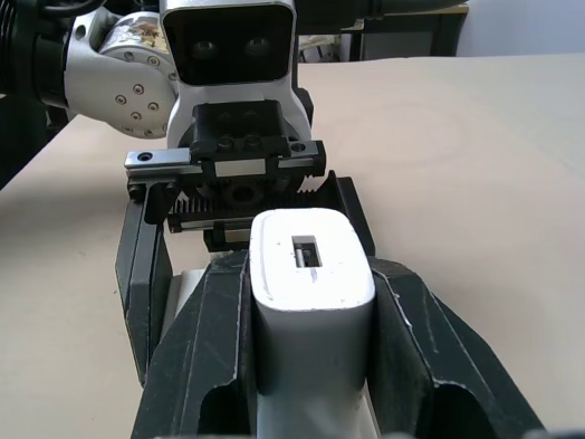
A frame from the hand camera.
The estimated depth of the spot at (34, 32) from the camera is 214 millimeters.
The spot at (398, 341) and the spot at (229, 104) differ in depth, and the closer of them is the spot at (398, 341).
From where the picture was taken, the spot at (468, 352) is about 65 millimeters away.
